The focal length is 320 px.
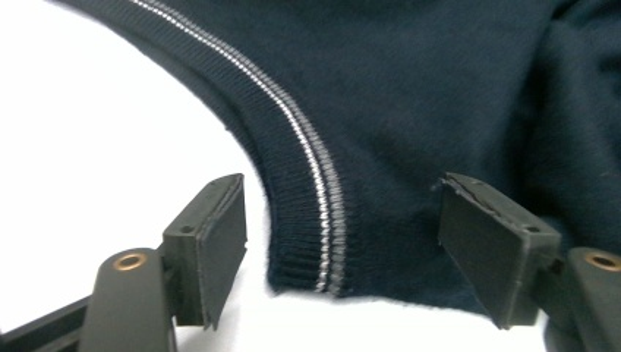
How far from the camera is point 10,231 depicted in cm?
10.1

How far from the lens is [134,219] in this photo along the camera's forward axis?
0.113 m

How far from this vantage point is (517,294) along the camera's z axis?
0.070 meters

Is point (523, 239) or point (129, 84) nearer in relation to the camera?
point (523, 239)

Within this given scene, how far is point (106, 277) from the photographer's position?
0.202 ft

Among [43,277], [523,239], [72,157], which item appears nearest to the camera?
[523,239]

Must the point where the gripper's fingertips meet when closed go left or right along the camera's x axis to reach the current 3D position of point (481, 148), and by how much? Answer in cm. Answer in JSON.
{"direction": "right", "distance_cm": 6.1}

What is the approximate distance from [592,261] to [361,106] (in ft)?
0.289

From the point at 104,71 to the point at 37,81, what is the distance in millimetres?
25

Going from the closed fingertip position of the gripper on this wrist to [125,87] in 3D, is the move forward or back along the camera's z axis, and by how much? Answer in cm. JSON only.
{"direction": "forward", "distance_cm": 2.5}

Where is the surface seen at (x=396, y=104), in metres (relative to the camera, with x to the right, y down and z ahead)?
(0.035, -0.029, 0.132)

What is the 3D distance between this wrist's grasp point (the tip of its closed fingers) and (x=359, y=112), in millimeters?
37

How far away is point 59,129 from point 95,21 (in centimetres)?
6.6

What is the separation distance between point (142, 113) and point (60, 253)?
61 mm

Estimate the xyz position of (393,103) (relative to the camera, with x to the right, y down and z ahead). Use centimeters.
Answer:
(3.4, -3.0, 13.2)

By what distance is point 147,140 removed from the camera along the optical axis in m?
0.129

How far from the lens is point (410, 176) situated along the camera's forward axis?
11.8 centimetres

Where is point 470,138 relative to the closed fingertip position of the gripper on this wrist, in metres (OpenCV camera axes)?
(0.056, -0.023, 0.016)

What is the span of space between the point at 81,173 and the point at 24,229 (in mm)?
24

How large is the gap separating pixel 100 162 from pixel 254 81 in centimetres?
6.6

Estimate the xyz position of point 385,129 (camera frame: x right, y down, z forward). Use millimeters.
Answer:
(29, -18, 124)

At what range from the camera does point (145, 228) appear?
0.112 m

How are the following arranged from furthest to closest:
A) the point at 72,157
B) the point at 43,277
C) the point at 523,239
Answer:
the point at 72,157 > the point at 43,277 > the point at 523,239

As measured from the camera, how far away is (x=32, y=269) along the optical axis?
0.098 meters

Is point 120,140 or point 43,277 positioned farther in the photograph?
point 120,140

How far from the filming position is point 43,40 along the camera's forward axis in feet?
0.467
